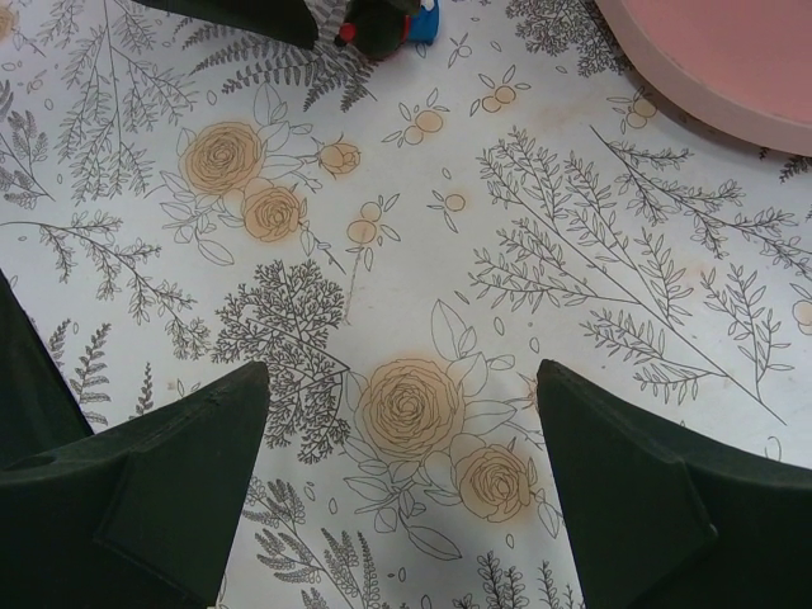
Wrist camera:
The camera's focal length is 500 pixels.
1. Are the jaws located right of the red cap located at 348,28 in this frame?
Yes.
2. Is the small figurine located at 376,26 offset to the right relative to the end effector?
No.
